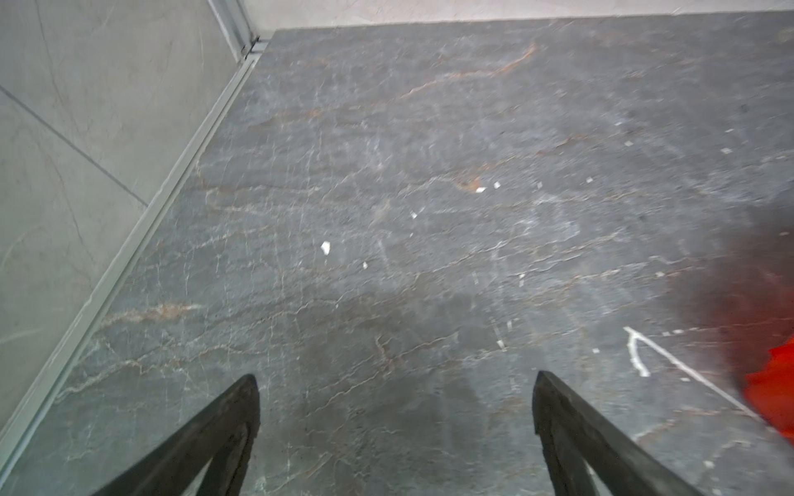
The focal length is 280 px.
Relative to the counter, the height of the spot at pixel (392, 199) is 0.0 inches.
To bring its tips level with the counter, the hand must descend 2.8 inches.
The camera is 7.0 inches above the counter.
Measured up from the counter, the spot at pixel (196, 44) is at 0.7 inches.
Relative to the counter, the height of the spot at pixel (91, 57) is 2.8 inches.
